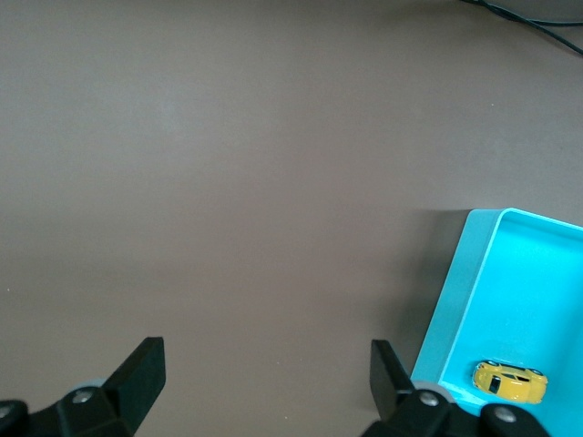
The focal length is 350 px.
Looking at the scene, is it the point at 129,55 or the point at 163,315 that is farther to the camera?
the point at 163,315

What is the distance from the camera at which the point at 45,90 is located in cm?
52.5

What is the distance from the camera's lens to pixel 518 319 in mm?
536

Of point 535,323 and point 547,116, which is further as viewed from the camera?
point 535,323

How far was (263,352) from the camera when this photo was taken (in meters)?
0.562

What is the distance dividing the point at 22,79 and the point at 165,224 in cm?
30.3

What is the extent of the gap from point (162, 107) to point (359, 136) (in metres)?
0.294

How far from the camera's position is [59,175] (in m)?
0.540

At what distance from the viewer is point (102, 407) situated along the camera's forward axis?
102 mm

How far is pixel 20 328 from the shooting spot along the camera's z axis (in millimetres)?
574

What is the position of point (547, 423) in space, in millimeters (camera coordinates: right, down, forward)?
(391, 315, 540)

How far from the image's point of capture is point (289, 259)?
54.2 cm

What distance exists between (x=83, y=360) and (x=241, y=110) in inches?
18.98

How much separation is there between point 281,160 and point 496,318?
40.7 cm

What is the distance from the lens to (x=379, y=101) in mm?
508

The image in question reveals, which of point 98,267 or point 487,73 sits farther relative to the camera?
point 98,267

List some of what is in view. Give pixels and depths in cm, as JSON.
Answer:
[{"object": "yellow beetle car", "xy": [509, 383], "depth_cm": 51.9}]

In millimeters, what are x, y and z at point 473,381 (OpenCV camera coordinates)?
(281, 254, 547)
